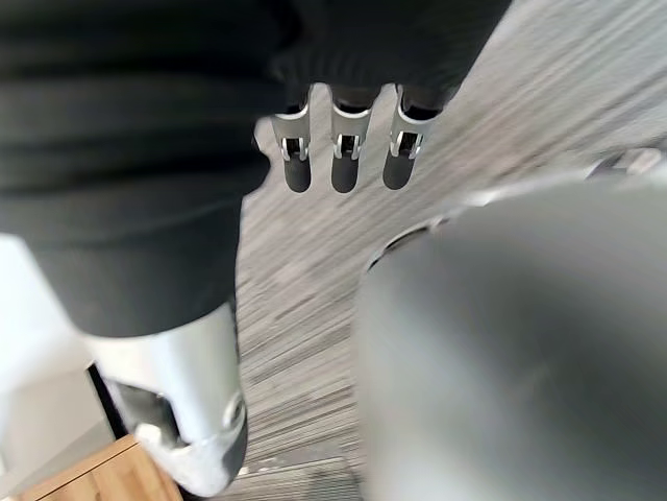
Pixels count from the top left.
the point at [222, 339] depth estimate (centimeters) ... 8.0
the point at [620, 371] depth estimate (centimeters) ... 13.1
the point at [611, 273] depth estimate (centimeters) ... 16.5
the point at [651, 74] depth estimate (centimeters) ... 40.9
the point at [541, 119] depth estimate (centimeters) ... 47.8
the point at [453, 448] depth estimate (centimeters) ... 14.5
